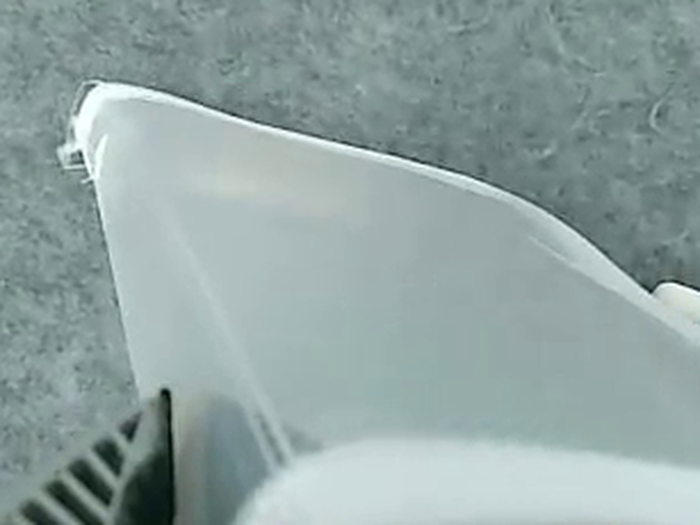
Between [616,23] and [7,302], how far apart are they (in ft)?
0.644

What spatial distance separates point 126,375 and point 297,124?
0.280 feet

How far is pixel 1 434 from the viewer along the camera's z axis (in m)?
0.257

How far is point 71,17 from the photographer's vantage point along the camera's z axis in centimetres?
28.7

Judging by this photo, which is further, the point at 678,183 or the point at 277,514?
the point at 678,183

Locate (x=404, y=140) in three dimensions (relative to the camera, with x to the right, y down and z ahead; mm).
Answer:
(16, -35, 297)

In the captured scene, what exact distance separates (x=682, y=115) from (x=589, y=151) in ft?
0.106

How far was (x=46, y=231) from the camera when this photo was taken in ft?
0.890

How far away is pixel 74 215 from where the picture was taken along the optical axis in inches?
10.78

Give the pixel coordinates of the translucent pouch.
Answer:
[381, 307]

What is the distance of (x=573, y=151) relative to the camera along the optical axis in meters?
0.307

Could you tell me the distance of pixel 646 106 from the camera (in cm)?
31.5

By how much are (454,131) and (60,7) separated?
0.382ft

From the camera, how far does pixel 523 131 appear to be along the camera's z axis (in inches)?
12.02

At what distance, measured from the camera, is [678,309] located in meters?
0.302

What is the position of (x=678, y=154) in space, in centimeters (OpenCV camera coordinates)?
(9.7, -3.2, 31.3)
